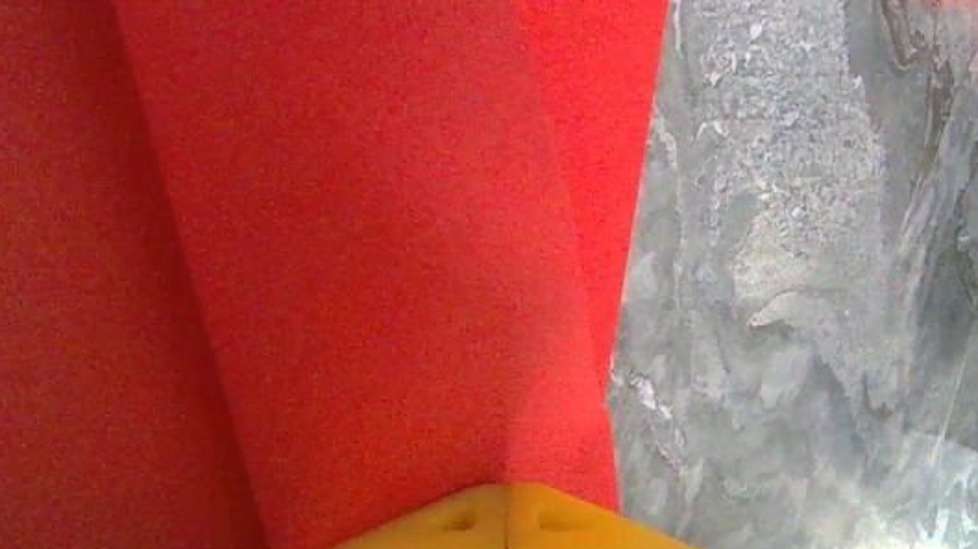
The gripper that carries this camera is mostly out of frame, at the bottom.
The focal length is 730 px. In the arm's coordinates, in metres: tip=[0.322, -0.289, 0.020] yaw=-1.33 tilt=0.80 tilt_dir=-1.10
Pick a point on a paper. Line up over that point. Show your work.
Paper: pixel (311, 165)
Going straight down, the gripper lands at: (473, 508)
Error right in the image ~ -0.022 m
Error up in the image ~ 0.050 m
Image right, in the arm's axes = (cos(yaw), sin(yaw)) = (cos(-1.33), sin(-1.33)) = (0.238, -0.971)
Image up, in the arm's axes = (-sin(yaw), cos(yaw)) = (0.971, 0.238)
Move = error right * image right + error up * image up = -0.022 * (0.238, -0.971) + 0.050 * (0.971, 0.238) = (0.043, 0.033) m
Goal = tip + move = (0.322, -0.289) + (0.043, 0.033) = (0.365, -0.256) m
Distance to move = sqrt(0.043**2 + 0.033**2) = 0.054 m
Lined up before moving (within 0.02 m)? 0.054 >= 0.02, so no
